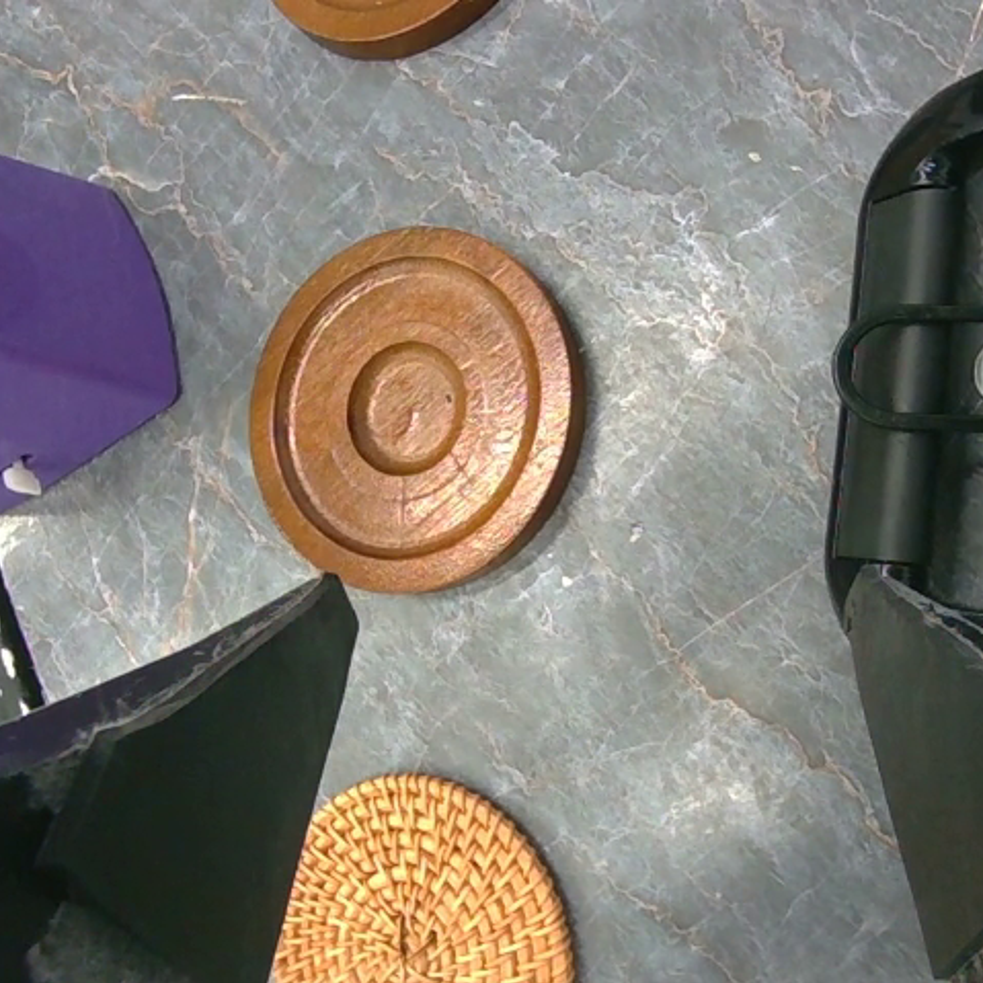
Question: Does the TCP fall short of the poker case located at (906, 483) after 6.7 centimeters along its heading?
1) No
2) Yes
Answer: 1) No

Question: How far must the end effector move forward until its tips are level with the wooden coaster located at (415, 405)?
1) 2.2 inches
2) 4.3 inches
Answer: 2) 4.3 inches

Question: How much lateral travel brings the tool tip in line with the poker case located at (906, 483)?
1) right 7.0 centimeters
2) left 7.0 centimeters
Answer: 1) right 7.0 centimeters

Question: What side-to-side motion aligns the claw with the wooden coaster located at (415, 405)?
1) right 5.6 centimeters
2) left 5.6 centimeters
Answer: 2) left 5.6 centimeters

